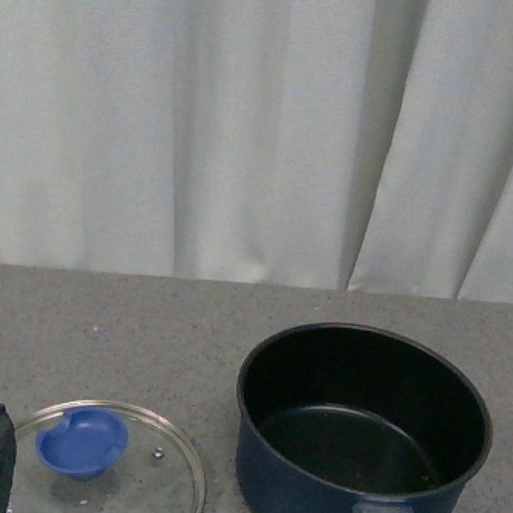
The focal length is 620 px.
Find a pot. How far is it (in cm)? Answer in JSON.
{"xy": [366, 436], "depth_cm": 49.8}
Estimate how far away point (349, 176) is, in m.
0.622
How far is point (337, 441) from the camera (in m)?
0.492
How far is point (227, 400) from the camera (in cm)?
53.5
